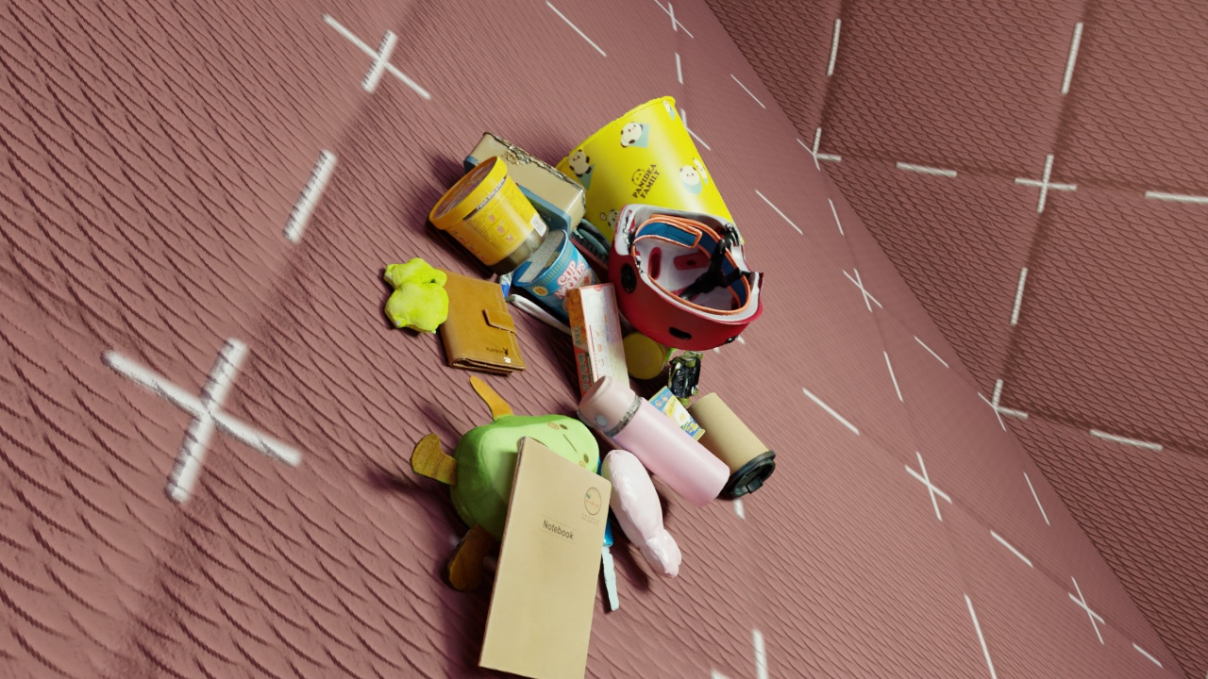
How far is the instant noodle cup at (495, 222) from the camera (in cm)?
110.7
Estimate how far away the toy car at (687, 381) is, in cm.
127.1
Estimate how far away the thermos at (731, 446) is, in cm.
124.4
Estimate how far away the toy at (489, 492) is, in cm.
88.0
